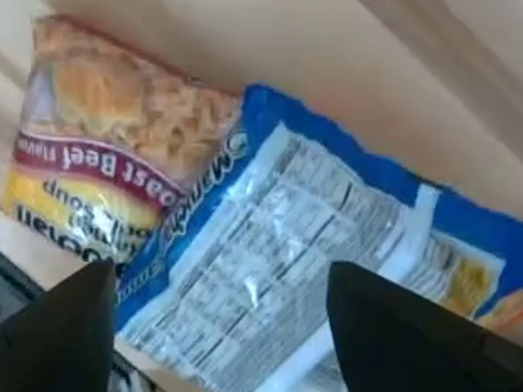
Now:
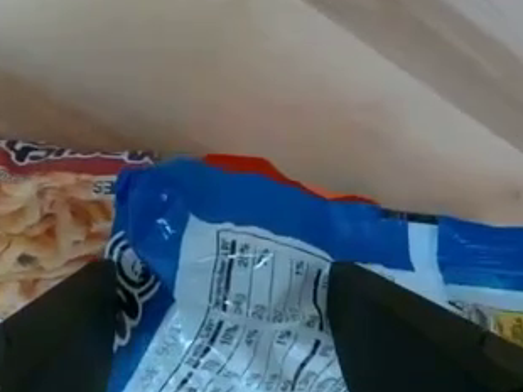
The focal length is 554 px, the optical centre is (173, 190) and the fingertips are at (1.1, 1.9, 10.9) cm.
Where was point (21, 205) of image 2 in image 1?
[184, 99]
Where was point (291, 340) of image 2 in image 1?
[317, 210]
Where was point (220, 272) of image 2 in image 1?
[286, 154]
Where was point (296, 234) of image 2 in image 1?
[341, 157]
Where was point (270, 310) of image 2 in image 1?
[309, 184]
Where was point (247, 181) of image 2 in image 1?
[319, 120]
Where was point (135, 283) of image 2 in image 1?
[234, 149]
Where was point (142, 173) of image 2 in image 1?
[258, 87]
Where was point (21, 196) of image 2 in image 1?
[186, 95]
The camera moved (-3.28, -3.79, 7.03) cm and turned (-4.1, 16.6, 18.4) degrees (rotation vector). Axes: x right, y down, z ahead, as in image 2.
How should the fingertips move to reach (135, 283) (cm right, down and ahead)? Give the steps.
Same point in image 1: (234, 149)
Lens distortion: small
With the camera's turn undone = (234, 149) rotated by (4.1, -16.6, -18.4) degrees = (52, 117)
Disparity in y = 117 - 283 = -166 px
Pixels from centre = 117 - 190 = -73 px
Depth = (focal length · move down - pixels from centre · move ahead) / disparity = (554 · (-3.79) - (-73) · 7.03) / (-166) = (-2099.66 - (-513.19)) / (-166) = -1586.47 / (-166) = 9.6 cm
Right of the camera = (x - centre x) · depth / focal length = (135 - 173) · 9.6 / 554 = -0.7 cm
Down from the camera = (y - centre y) · depth / focal length = (283 - 190) · 9.6 / 554 = 1.6 cm
From the fingertips = (right, down, depth) - fingertips = (-0.7, 1.6, 9.6) - (1.1, 1.9, 10.9) = (-1.8, -0.3, -1.3) cm
Between the fingers? yes
